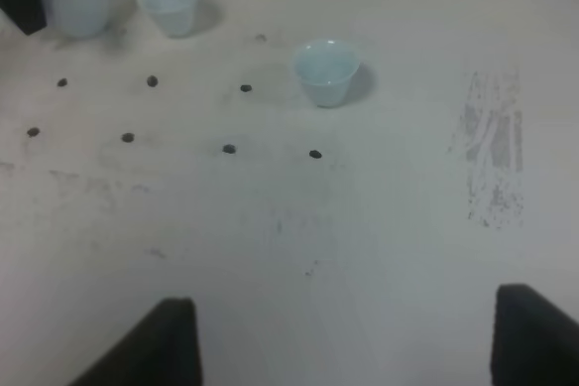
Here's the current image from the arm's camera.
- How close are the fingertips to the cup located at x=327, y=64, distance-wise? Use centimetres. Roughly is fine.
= 42
